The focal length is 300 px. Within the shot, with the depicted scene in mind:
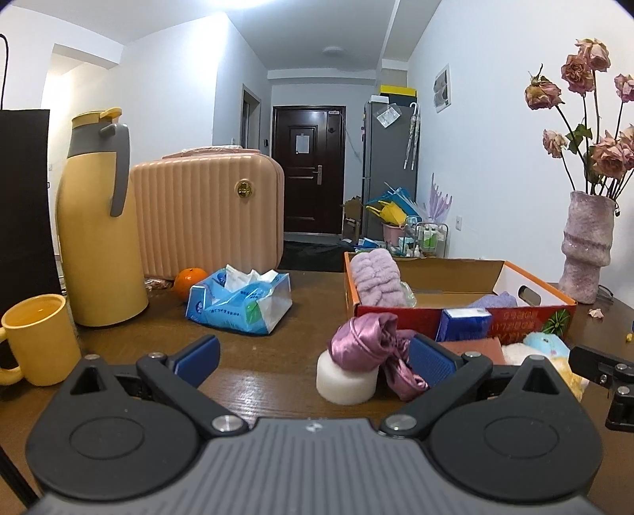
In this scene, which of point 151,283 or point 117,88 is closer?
point 151,283

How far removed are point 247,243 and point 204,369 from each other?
0.393 m

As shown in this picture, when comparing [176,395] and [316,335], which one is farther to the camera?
[316,335]

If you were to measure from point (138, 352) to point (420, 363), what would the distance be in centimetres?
33.5

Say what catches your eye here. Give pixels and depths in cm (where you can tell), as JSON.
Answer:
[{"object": "fluffy lilac towel", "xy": [377, 279], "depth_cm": 34.8}, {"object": "folded lavender cloth", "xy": [493, 301]}, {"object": "blue tissue packet", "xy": [464, 323], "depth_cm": 27.3}, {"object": "white foam puck", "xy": [345, 382], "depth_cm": 25.2}, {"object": "purple satin cloth", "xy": [367, 343], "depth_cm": 24.1}]

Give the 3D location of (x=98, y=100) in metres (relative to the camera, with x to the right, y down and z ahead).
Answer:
(-2.575, -1.950, 2.391)

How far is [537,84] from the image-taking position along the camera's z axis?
0.303m

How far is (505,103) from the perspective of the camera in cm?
107.6

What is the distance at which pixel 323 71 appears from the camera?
3927mm

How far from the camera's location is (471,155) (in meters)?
1.564

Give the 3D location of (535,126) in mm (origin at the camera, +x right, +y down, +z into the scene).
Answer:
(909, -569, 874)

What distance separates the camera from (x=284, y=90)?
4.292 metres

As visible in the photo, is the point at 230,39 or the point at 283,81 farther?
the point at 283,81

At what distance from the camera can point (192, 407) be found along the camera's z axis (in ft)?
0.211

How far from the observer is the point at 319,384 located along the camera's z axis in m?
0.269

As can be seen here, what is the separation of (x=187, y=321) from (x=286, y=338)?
0.150 meters

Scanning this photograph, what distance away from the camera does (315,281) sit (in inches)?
23.08

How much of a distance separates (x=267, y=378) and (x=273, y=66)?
4.798 meters
